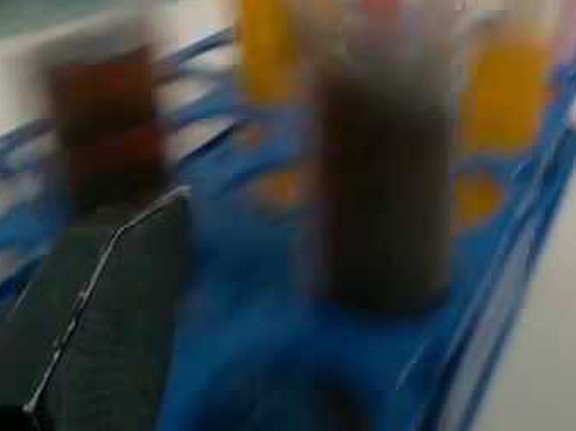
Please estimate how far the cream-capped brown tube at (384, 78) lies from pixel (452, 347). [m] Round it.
0.05m.
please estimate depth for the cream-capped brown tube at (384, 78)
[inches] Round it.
4in.
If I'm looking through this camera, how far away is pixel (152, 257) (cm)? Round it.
9cm.
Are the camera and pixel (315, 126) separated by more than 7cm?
Yes.
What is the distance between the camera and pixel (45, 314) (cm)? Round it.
7cm.
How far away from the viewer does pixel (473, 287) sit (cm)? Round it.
12cm.
